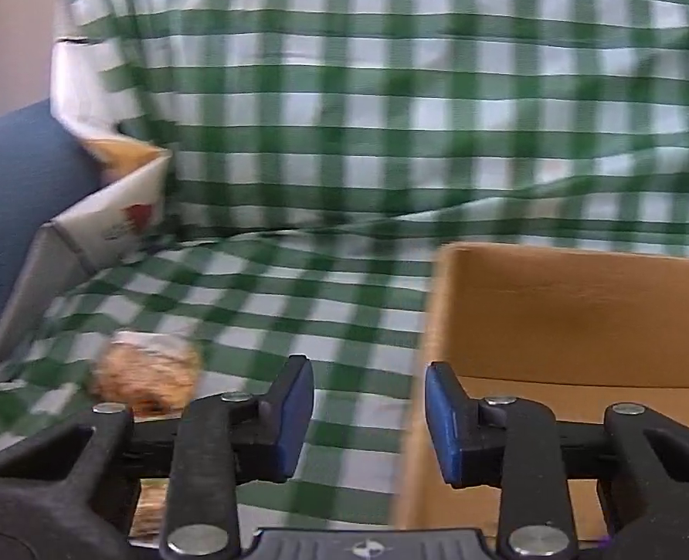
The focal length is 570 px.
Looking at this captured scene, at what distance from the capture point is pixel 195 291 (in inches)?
21.10

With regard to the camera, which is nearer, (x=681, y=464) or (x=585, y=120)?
(x=681, y=464)

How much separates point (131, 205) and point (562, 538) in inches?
20.22

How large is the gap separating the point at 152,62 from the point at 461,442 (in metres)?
0.56

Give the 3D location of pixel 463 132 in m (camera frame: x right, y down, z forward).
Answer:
(0.112, -0.139, 0.524)

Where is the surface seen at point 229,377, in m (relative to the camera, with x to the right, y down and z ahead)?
(-0.089, 0.075, 0.434)

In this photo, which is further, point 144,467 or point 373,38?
point 373,38

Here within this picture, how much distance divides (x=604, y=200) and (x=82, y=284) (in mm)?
520

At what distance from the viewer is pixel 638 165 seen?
49.5 cm

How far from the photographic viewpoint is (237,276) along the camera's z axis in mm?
563

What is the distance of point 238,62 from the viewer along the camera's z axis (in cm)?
52.4

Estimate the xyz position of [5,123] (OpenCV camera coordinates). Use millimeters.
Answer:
(-350, -154, 503)

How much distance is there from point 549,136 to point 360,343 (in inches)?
10.51

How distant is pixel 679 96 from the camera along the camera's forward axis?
1.608 feet

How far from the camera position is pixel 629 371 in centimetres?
36.1

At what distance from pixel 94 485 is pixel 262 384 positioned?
36.4cm

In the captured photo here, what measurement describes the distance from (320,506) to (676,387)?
0.26 metres

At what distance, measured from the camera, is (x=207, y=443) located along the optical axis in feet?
0.28

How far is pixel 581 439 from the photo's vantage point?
0.09 m

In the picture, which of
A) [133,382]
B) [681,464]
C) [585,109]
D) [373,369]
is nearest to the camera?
[681,464]

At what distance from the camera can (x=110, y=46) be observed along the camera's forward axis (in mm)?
534

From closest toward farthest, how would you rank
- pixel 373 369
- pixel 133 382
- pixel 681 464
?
1. pixel 681 464
2. pixel 133 382
3. pixel 373 369
